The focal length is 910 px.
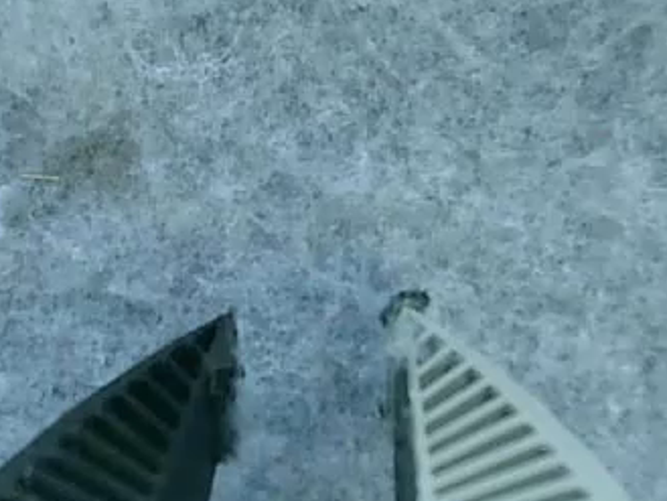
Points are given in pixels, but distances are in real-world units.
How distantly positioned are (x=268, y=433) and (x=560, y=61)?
6.7 cm

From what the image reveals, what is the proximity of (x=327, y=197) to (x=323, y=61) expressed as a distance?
2.0cm

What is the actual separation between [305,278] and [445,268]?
2.0cm

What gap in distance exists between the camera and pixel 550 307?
128mm

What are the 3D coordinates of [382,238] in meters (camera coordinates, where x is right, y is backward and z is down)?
(0.007, -0.132, -0.002)

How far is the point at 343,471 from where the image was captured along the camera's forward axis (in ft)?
0.433

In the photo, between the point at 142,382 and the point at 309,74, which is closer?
the point at 142,382

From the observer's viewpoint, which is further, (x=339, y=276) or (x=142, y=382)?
(x=339, y=276)

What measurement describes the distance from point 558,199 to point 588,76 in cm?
1.8

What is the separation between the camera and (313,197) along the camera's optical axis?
13.3cm

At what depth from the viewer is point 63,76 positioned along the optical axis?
0.453 feet

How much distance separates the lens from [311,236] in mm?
133

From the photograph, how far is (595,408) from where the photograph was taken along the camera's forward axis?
0.127m

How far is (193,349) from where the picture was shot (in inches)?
4.71

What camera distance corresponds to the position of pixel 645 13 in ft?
0.419

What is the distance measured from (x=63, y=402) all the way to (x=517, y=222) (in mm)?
72

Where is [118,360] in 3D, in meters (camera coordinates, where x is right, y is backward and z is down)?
(-0.032, -0.136, 0.016)

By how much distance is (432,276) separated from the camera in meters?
0.131

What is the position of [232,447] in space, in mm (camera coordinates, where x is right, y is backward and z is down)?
(-15, -134, 28)

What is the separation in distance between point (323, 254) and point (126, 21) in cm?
4.7
